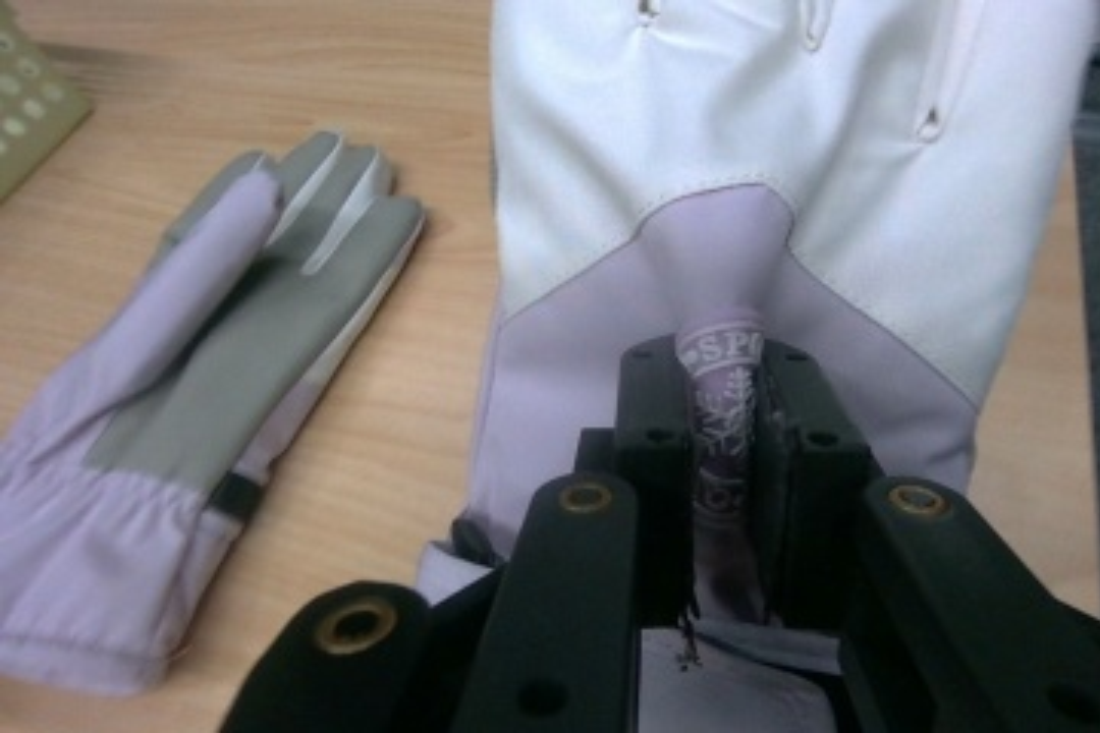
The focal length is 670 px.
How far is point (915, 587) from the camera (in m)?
0.059
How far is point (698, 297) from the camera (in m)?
0.103
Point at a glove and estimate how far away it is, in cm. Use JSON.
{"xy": [154, 429], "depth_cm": 23.6}
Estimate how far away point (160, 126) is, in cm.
38.5
